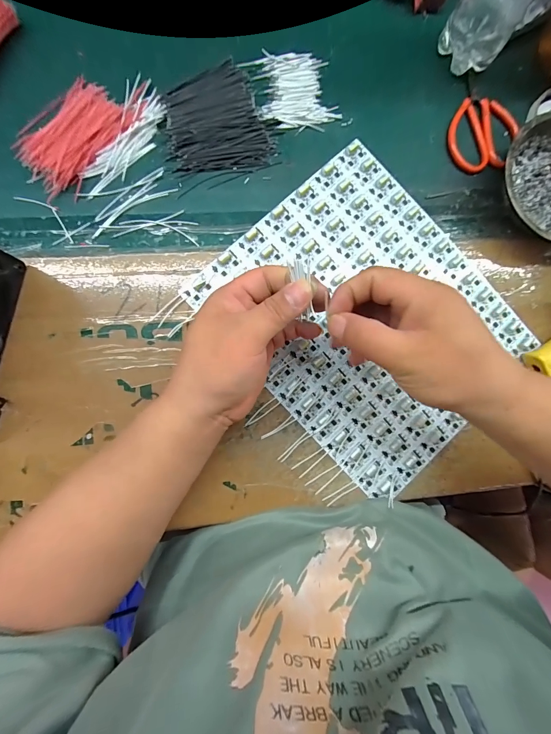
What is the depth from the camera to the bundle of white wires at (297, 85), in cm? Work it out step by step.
Opposite edges: (240, 64), (341, 120)
True size parallel to the image plane ~ 11.8 cm
Size in the image = sqrt((341 - 240)**2 + (120 - 64)**2) = 115 px
Focal length ~ 330 px
Depth = focal length * true size / size in the image = 330 * 11.8 / 115 = 33.9 cm
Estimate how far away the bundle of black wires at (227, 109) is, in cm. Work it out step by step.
Opposite edges: (197, 75), (242, 171)
True size parallel to the image plane ~ 10.5 cm
Size in the image = sqrt((242 - 197)**2 + (171 - 75)**2) = 106 px
Depth = focal length * true size / size in the image = 330 * 10.5 / 106 = 32.7 cm
